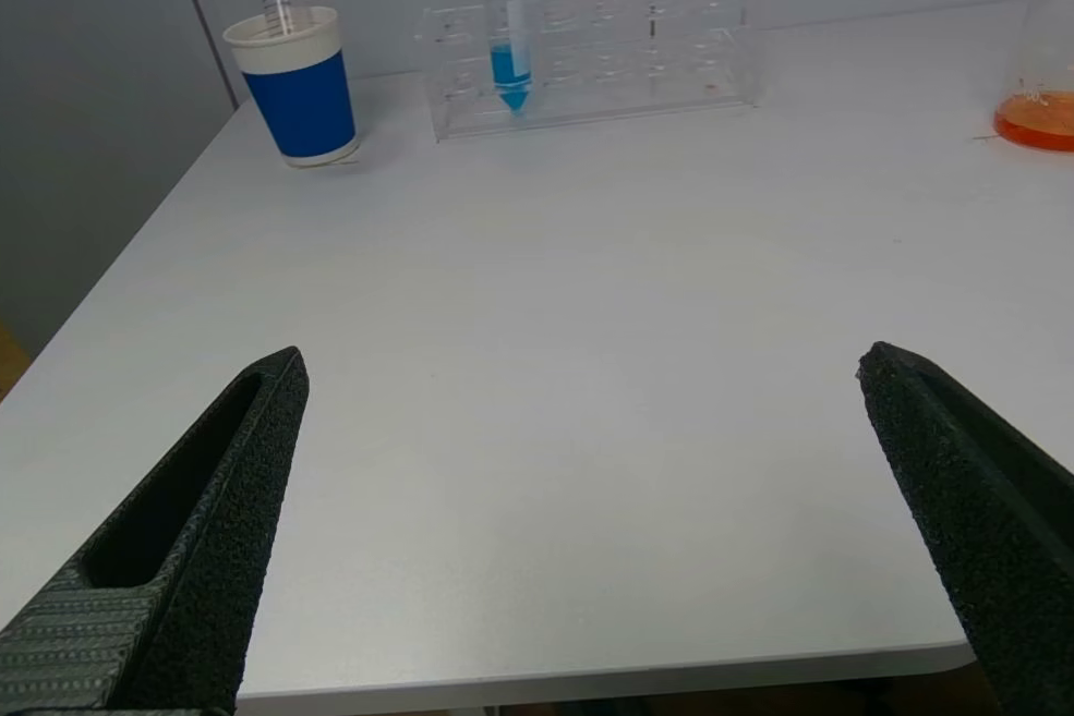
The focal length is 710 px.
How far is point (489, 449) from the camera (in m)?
0.29
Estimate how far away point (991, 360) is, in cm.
28.9
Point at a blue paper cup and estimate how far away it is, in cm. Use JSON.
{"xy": [289, 61], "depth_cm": 45.7}
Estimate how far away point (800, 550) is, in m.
0.23
